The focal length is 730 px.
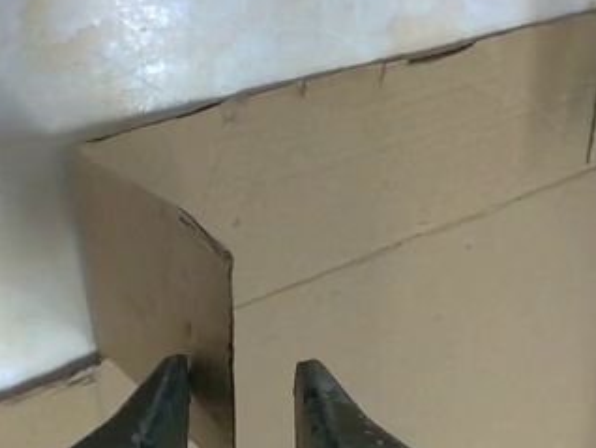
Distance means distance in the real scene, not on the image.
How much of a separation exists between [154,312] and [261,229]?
5.4cm

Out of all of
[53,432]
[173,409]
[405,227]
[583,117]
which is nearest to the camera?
[173,409]

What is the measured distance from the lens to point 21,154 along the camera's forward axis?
157 mm

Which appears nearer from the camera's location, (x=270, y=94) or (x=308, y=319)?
(x=270, y=94)

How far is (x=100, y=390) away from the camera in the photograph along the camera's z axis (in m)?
0.190

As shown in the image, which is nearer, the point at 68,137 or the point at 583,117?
the point at 68,137

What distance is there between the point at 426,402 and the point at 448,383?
12 millimetres

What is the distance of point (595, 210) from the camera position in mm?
295

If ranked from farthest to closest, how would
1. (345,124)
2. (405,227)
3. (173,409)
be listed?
(405,227) > (345,124) > (173,409)

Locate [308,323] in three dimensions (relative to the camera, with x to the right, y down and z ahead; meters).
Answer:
(0.003, 0.031, 0.226)

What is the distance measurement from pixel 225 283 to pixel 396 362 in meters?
0.138

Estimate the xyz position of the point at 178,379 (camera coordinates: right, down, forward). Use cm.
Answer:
(-2.2, 2.8, 13.1)

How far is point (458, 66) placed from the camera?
0.734 feet

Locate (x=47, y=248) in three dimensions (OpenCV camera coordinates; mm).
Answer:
(-59, 6, 168)

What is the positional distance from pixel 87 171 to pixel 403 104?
97 mm

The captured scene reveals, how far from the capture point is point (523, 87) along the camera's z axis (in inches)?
9.62

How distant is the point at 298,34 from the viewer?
18.9cm

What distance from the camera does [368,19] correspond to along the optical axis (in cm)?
19.9

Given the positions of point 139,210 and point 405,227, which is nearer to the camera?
point 139,210

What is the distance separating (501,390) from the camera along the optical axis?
0.997ft

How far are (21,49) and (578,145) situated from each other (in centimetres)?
19.9

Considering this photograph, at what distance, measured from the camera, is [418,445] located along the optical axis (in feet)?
0.932

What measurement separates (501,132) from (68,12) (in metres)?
0.147
